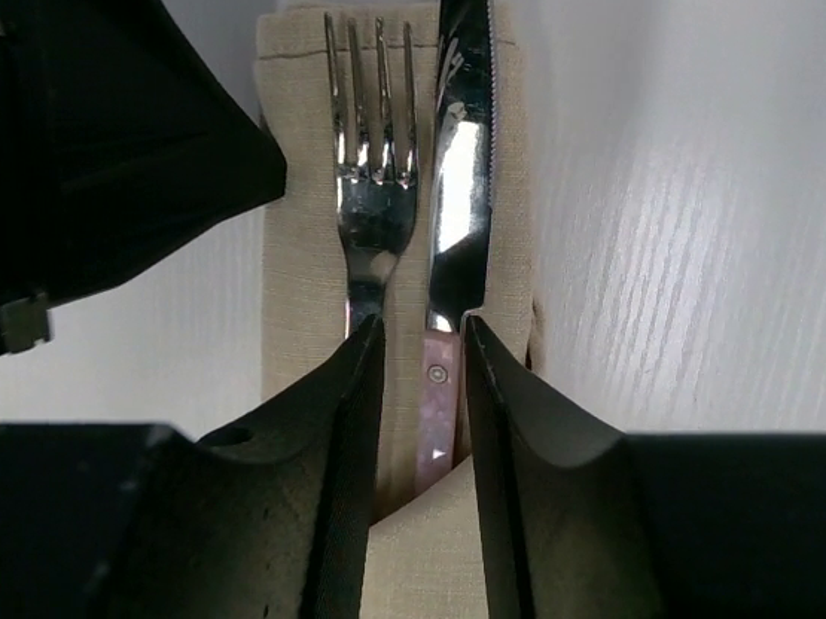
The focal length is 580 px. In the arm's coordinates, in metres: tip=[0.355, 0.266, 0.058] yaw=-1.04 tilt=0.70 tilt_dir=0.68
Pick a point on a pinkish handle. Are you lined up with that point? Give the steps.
Pinkish handle: pixel (441, 362)
Where the gripper would land, going straight down: (428, 315)
Error right in the picture ~ 0.004 m
Error up in the picture ~ -0.014 m
Picture right, in the arm's axes = (cos(yaw), sin(yaw)) = (cos(-1.04), sin(-1.04)) = (0.506, -0.862)
Picture up, in the arm's axes = (-sin(yaw), cos(yaw)) = (0.862, 0.506)
Move = error right * picture right + error up * picture up = 0.004 * (0.506, -0.862) + (-0.014) * (0.862, 0.506) = (-0.010, -0.011) m
Target = tip + move = (0.355, 0.266) + (-0.010, -0.011) = (0.345, 0.255) m
Distance to move = sqrt((-0.010)**2 + (-0.011)**2) = 0.015 m
Lined up (within 0.02 m)? 0.015 < 0.02, so yes
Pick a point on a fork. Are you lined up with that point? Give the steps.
Fork: pixel (375, 188)
Where the gripper would land, going straight down: (428, 315)
Error right in the picture ~ -0.014 m
Error up in the picture ~ 0.035 m
Picture right, in the arm's axes = (cos(yaw), sin(yaw)) = (cos(-1.04), sin(-1.04)) = (0.506, -0.862)
Picture up, in the arm's axes = (-sin(yaw), cos(yaw)) = (0.862, 0.506)
Move = error right * picture right + error up * picture up = -0.014 * (0.506, -0.862) + 0.035 * (0.862, 0.506) = (0.023, 0.030) m
Target = tip + move = (0.355, 0.266) + (0.023, 0.030) = (0.378, 0.296) m
Distance to move = sqrt(0.023**2 + 0.030**2) = 0.038 m
Lined up (within 0.02 m)? 0.038 >= 0.02, so no
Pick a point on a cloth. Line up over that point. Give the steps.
Cloth: pixel (424, 560)
Where the gripper would land, going straight down: (428, 315)
Error right in the picture ~ -0.001 m
Error up in the picture ~ -0.078 m
Picture right, in the arm's axes = (cos(yaw), sin(yaw)) = (cos(-1.04), sin(-1.04)) = (0.506, -0.862)
Picture up, in the arm's axes = (-sin(yaw), cos(yaw)) = (0.862, 0.506)
Move = error right * picture right + error up * picture up = -0.001 * (0.506, -0.862) + (-0.078) * (0.862, 0.506) = (-0.068, -0.039) m
Target = tip + move = (0.355, 0.266) + (-0.068, -0.039) = (0.287, 0.227) m
Distance to move = sqrt((-0.068)**2 + (-0.039)**2) = 0.078 m
Lined up already (within 0.02 m)? 0.078 >= 0.02, so no
